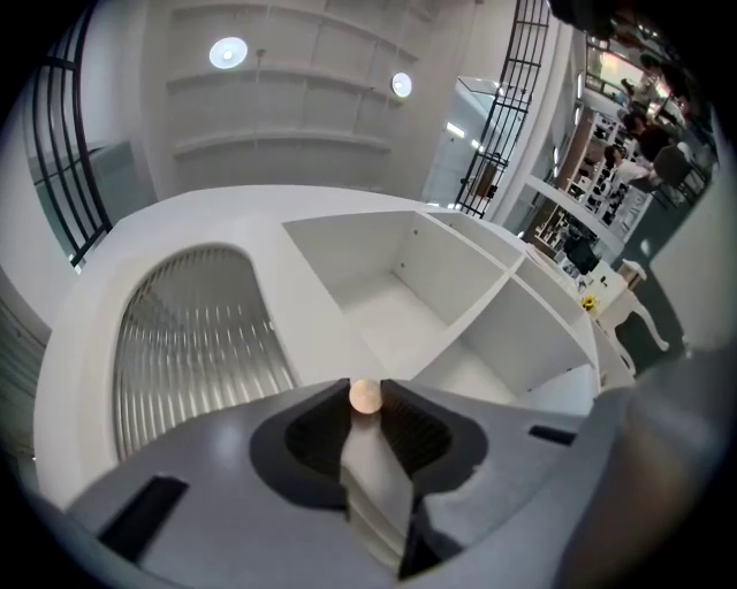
**How far back from the lens is pixel column 479, row 161?**
about 350.6 cm

**Where in the image do you see the small pale round knob, and how far from the camera (in centimetres)?**
column 364, row 394, 11.1 cm

**Find the cabinet door and give the pixel.**
column 308, row 335

**From the camera's viewpoint, is pixel column 507, row 290 closer in than pixel column 434, row 175? Return a boolean.**
true

